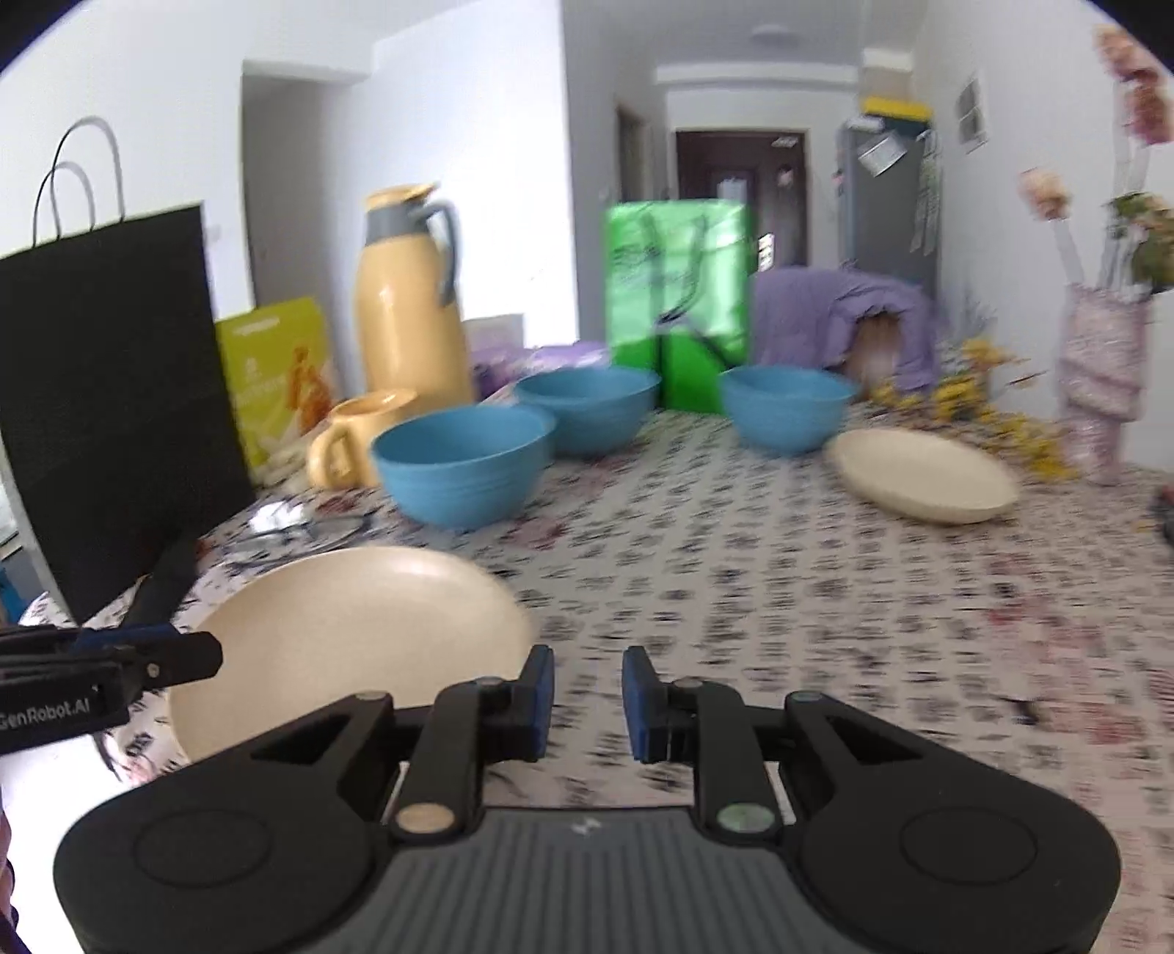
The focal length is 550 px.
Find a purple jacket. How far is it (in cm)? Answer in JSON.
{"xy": [808, 312], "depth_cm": 117.6}
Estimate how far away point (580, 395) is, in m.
0.631
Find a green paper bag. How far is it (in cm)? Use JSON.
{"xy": [679, 260], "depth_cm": 61.7}
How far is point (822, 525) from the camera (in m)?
0.424
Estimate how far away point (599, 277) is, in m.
3.165
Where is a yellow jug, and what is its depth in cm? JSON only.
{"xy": [413, 346], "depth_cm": 61.6}
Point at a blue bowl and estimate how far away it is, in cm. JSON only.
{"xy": [462, 468], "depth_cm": 37.9}
